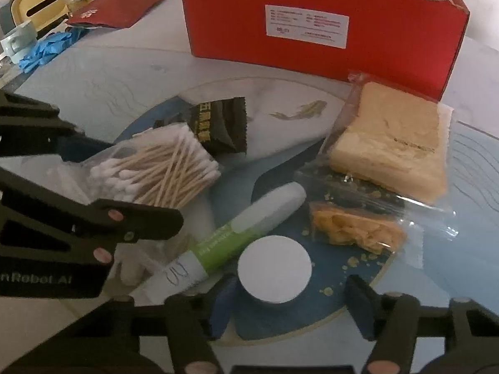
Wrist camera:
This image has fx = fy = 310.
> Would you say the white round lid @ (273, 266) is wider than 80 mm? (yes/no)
No
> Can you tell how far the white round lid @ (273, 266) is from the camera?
143 mm
